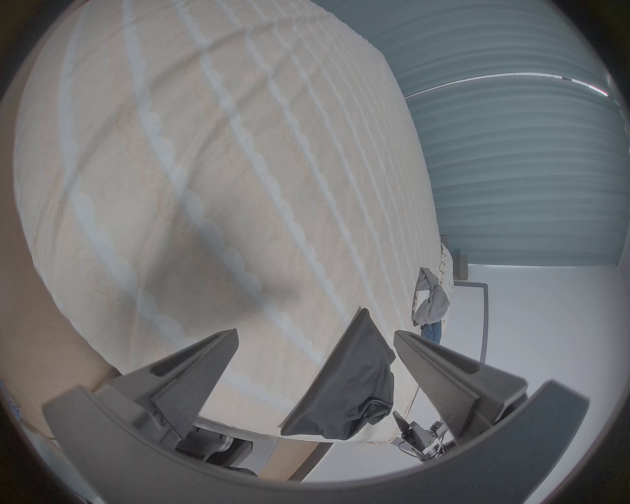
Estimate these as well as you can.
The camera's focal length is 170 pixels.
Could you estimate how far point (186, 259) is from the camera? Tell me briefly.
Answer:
Somewhere near 112 mm.
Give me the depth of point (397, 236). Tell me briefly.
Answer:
The camera is 419 mm from point (397, 236).
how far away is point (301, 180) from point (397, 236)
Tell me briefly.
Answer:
roughly 330 mm
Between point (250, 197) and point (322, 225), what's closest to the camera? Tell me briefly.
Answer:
Point (250, 197) is closer to the camera.
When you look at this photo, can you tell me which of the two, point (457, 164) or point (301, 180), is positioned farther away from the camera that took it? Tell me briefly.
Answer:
Probably point (457, 164).
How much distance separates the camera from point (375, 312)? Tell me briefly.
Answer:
Estimated at 332 mm.
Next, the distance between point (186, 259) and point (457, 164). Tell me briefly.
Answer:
That's roughly 1660 mm.
